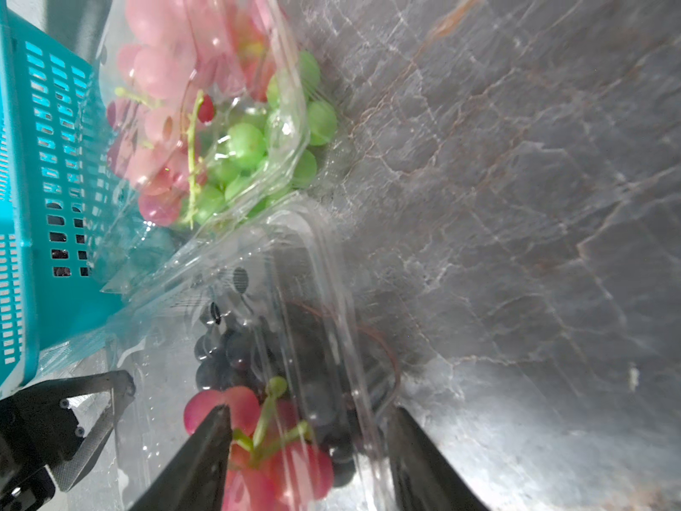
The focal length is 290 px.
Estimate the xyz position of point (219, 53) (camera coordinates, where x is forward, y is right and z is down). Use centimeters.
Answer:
(11.2, -4.9, -7.6)

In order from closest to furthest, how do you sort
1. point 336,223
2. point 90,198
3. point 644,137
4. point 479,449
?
point 644,137
point 479,449
point 336,223
point 90,198

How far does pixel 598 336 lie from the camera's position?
4.00 inches

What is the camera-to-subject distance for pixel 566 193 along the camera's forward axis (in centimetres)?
10.5

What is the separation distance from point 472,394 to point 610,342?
0.047 meters

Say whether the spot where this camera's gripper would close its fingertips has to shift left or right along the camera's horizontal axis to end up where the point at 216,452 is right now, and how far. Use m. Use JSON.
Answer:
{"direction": "left", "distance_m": 0.022}

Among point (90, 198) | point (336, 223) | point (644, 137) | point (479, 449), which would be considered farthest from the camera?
point (90, 198)

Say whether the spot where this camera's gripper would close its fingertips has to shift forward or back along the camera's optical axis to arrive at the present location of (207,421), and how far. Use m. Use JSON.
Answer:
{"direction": "back", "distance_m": 0.022}

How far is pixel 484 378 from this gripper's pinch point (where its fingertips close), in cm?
7.0

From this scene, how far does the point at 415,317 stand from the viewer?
0.435ft

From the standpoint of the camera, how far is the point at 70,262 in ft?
0.531

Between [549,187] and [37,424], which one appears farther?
[37,424]

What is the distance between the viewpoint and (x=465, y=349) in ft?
0.401

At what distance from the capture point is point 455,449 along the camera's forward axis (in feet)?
0.411

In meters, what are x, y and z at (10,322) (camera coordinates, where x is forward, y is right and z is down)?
(0.333, -0.432, 0.082)

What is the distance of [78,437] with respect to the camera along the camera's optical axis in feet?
0.538

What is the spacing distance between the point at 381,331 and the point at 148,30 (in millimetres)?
160

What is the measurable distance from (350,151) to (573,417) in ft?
0.433

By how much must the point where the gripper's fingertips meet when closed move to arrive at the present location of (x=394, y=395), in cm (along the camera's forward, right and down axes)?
(4.4, 3.4, 1.1)

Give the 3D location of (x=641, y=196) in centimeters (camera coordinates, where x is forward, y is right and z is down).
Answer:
(9.6, 9.0, -1.7)

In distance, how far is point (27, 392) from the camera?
0.161m

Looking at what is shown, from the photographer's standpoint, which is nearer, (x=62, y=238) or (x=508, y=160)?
(x=508, y=160)

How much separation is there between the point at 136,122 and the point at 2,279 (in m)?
0.424

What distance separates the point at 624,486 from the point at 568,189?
0.293 feet

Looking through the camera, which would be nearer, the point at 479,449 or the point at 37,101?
the point at 479,449

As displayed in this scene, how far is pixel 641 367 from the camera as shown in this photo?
97 mm

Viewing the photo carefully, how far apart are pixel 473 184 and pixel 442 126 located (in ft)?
0.087
